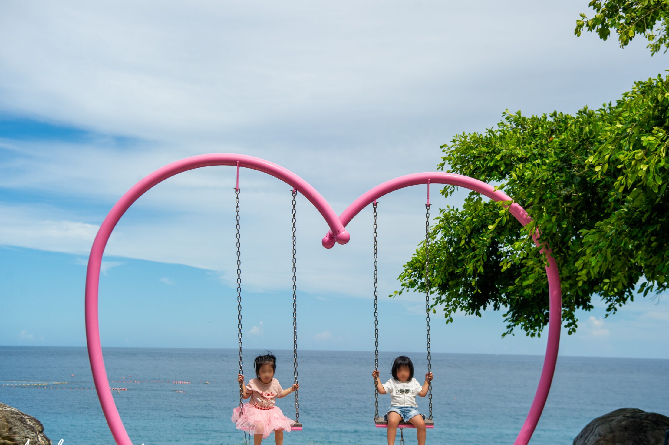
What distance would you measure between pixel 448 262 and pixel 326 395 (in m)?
45.5

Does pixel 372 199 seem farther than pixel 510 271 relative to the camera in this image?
No

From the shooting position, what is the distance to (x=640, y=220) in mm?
6892

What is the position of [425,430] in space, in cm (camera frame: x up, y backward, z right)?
(-270, -770, 118)

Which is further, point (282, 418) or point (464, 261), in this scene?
point (464, 261)

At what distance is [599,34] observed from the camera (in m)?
10.5

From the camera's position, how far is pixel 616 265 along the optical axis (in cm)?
726

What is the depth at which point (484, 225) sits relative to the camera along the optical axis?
12302mm

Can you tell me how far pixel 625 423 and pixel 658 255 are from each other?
344 centimetres

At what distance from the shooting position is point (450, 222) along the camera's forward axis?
1304 cm

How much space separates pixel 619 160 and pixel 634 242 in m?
1.19

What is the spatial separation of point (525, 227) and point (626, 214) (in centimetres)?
154

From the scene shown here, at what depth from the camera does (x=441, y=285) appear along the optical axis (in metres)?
13.2

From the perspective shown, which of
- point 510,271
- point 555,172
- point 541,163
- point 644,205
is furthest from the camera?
point 510,271

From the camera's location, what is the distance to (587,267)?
7.40 metres

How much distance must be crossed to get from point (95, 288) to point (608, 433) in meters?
7.61

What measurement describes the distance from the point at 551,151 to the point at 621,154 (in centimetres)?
261

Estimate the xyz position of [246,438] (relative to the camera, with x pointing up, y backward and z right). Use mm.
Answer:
(-3084, -8416, -1249)

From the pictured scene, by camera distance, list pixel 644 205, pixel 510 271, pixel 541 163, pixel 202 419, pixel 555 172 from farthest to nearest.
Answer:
pixel 202 419 → pixel 510 271 → pixel 541 163 → pixel 555 172 → pixel 644 205

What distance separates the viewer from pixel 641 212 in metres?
6.89

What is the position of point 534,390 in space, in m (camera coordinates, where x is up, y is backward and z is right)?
(-21.49, -76.01, 25.55)

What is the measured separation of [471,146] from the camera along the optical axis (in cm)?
1305
